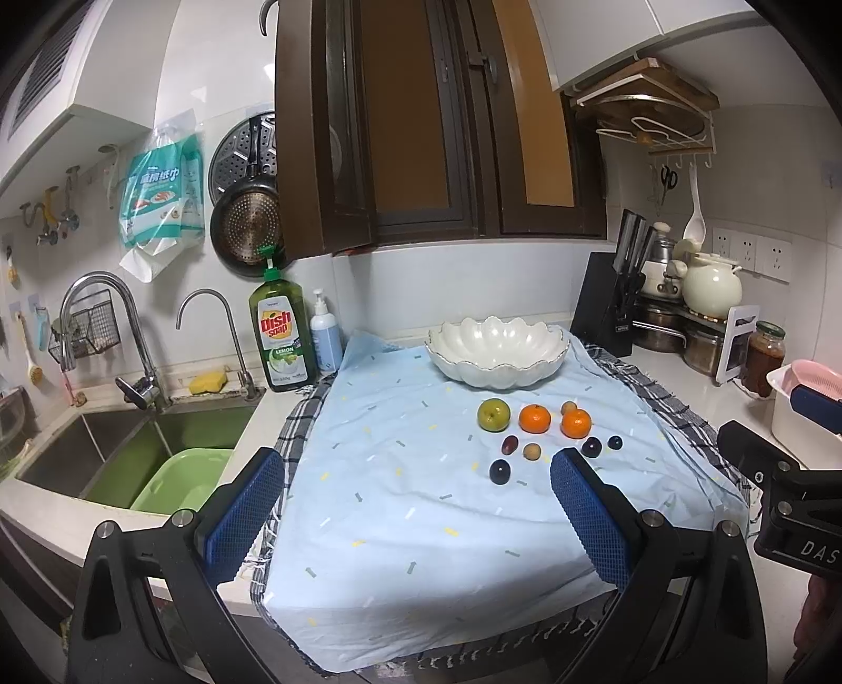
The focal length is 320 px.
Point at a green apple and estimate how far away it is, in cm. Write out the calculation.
Pixel: (492, 414)
Edges: (477, 414), (510, 414)
Apparent span = 510 - 477 = 33 px
Physical span ~ 4.7 cm
Depth = focal length * physical span / apparent span = 320 * 4.7 / 33 = 45.6 cm
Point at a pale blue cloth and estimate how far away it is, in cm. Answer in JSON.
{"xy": [401, 552], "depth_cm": 26.9}
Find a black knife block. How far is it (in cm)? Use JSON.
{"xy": [606, 298], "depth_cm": 60.0}
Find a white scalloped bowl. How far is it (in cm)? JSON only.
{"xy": [489, 354], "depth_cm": 69.0}
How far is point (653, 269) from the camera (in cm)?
60.2
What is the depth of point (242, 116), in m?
0.490
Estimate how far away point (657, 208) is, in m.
0.616
